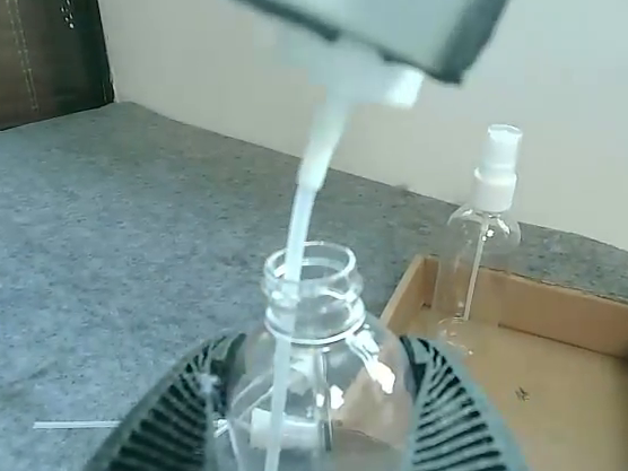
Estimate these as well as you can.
<question>Determine whether the point at (554, 14) is located at a distance greater than 0.6m from the camera.</question>
<answer>no</answer>
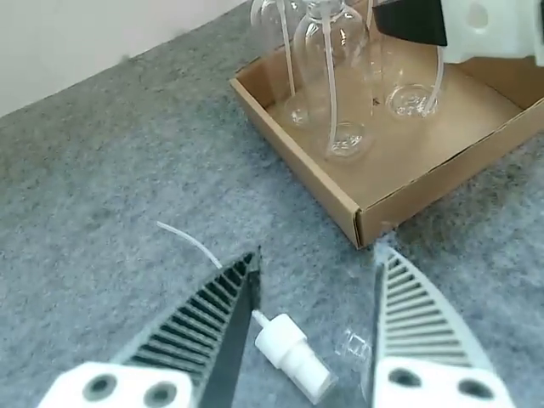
<question>Determine whether the point at (221, 51) is located at a distance greater than 0.6m from the camera.</question>
<answer>no</answer>
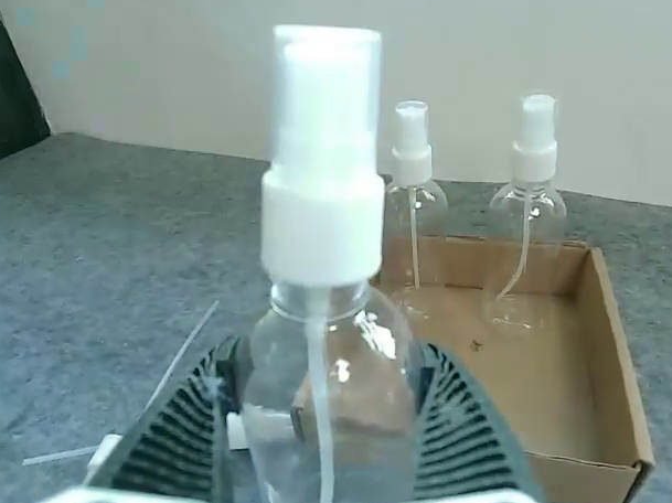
<question>Determine whether the point at (366, 121) is located at a distance greater than 0.17m from the camera.</question>
<answer>no</answer>
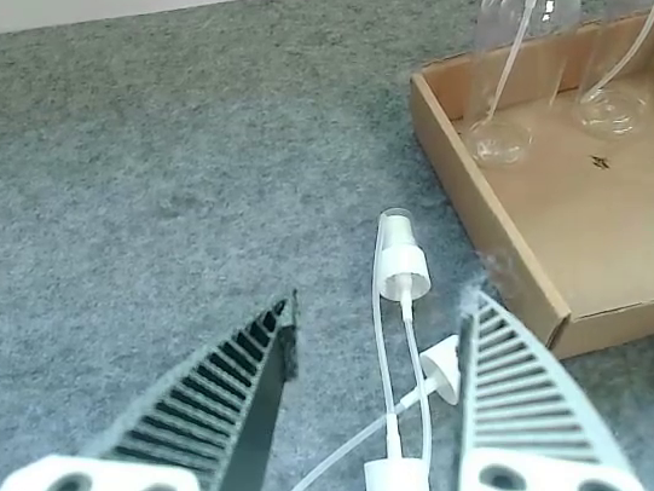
<question>Determine whether the point at (476, 275) is located at a distance greater than 0.3m from the camera.</question>
<answer>no</answer>
